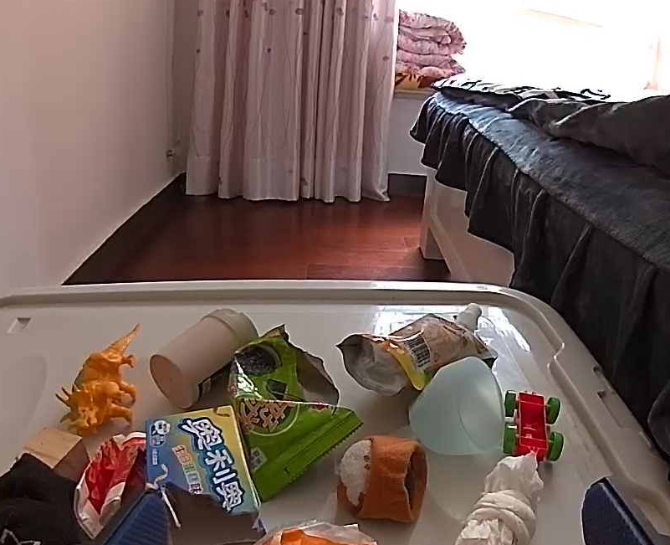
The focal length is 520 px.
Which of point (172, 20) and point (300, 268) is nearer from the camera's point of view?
point (300, 268)

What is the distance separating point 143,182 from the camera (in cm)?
170.2

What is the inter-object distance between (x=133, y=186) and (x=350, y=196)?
0.860 metres

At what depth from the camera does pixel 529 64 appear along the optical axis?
2.282 meters

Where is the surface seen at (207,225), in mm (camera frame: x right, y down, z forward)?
(-454, -174, 1804)

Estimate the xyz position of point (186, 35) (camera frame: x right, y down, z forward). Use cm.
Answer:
(-59.1, -95.0, 183.0)

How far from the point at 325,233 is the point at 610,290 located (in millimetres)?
1372

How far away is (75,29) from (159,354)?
3.780 feet

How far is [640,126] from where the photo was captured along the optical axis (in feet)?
1.607

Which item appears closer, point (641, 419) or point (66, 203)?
point (641, 419)

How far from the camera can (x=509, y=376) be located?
1.308ft

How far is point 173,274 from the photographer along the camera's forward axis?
1.440 m

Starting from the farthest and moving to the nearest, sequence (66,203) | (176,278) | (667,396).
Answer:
(176,278)
(66,203)
(667,396)

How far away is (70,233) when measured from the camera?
3.938 feet

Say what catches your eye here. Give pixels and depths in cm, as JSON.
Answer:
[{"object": "brown roll", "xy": [383, 478], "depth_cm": 26.1}, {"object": "knotted white tissue", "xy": [495, 521], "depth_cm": 22.8}, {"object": "foil pouch", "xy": [413, 353], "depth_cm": 33.8}, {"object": "green snack bag", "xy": [286, 420], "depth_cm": 30.5}, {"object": "pale blue cup", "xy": [458, 407], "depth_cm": 30.7}, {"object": "red toy car", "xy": [530, 424], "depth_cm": 32.1}]

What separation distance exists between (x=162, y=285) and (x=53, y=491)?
0.317 metres

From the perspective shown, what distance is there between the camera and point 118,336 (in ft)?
1.455

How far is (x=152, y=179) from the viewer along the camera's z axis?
180.5 centimetres
